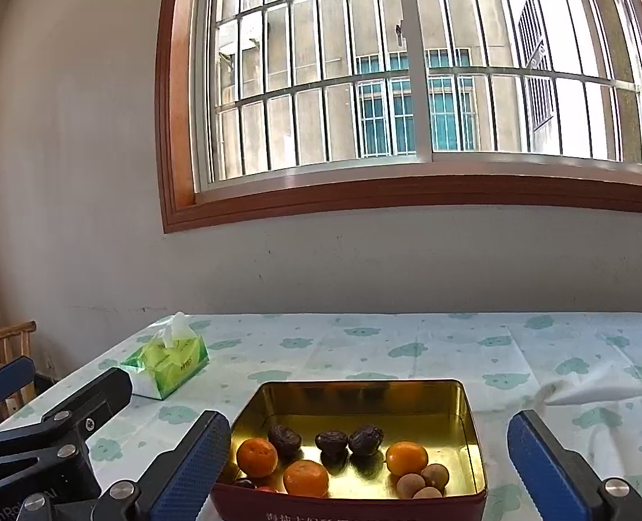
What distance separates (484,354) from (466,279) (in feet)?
0.952

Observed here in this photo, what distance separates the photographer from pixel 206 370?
565mm

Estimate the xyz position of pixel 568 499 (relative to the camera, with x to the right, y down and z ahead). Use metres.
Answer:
(0.059, 0.056, 0.056)

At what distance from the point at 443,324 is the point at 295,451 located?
41.2 cm

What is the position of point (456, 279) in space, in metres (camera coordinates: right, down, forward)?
(0.305, 0.037, 0.766)

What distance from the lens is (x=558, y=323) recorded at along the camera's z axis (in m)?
0.557

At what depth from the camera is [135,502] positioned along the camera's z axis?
2.44 inches

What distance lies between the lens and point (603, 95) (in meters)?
0.723

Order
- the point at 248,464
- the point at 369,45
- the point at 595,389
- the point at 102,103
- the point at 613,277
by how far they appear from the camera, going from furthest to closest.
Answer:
1. the point at 102,103
2. the point at 369,45
3. the point at 613,277
4. the point at 595,389
5. the point at 248,464

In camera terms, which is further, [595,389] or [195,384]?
[195,384]

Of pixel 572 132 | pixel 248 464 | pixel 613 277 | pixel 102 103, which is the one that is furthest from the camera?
pixel 102 103

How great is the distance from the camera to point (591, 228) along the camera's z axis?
63.3 cm

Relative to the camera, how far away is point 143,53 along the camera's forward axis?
95.8 cm

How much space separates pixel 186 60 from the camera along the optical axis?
0.996 m

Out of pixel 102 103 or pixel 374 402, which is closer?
pixel 374 402

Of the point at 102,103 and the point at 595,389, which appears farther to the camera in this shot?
the point at 102,103

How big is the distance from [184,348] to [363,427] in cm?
33.6

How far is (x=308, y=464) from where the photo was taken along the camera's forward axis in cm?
28.2

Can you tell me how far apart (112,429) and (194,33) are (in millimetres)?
1196

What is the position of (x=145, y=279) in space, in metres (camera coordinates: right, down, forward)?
(-0.600, 0.043, 1.113)

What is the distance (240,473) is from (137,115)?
1122 millimetres

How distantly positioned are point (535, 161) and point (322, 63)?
691 millimetres

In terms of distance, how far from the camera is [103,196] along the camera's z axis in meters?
1.119
